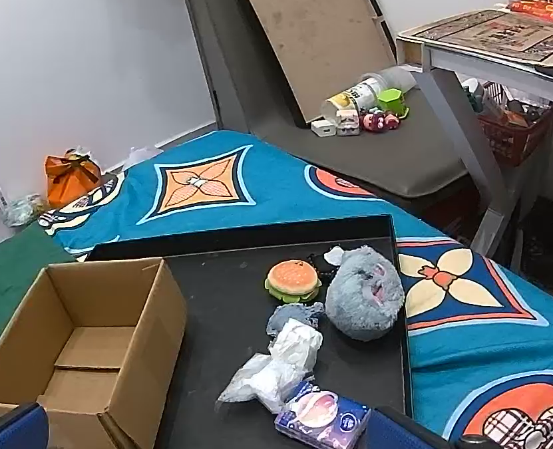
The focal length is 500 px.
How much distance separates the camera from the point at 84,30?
1.61m

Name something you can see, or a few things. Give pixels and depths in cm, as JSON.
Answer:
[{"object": "empty cardboard box", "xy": [85, 354], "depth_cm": 52.8}, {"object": "grey furry plush", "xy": [364, 293], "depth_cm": 47.6}, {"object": "burger plush", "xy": [292, 280], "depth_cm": 54.7}, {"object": "small blue-grey cloth", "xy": [287, 312], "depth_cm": 52.3}, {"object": "tissue pack", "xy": [321, 419], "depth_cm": 40.6}, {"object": "black tray", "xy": [225, 314], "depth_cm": 56.5}]

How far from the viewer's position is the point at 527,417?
1.274ft

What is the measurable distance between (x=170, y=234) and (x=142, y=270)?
0.720 feet

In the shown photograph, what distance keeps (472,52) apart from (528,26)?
0.590ft

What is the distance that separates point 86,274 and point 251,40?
2.200 feet

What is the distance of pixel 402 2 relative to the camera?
3.513ft

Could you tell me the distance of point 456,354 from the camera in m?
0.45

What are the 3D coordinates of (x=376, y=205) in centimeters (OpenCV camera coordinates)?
(14.0, -2.8, 68.4)

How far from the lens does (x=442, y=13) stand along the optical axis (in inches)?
39.13

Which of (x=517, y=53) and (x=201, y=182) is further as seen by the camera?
(x=201, y=182)

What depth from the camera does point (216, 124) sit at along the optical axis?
2.11 metres

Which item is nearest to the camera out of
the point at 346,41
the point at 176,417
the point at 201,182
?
the point at 176,417

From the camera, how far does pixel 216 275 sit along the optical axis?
0.62m

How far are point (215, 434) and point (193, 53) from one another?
5.777ft

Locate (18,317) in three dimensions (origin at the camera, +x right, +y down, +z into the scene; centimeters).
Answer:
(-27.0, 9.4, 46.6)

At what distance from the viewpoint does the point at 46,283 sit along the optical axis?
526 mm

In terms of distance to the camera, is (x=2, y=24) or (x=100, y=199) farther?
(x=2, y=24)
